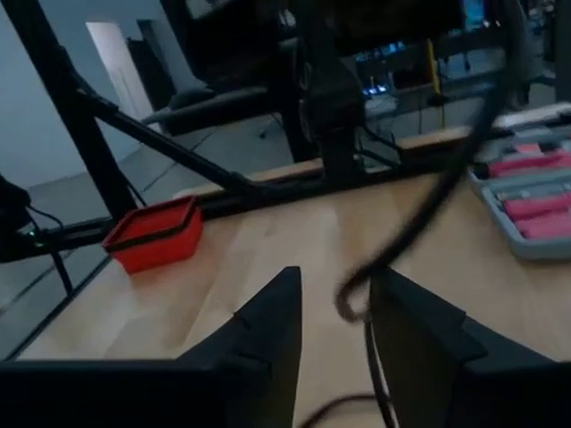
Point 340,331 is at a depth of 30.9 cm.
Of point 468,259 and point 114,294, the lower depth value goes to point 468,259.
The photo places point 315,168 at a depth of 62.9 cm.
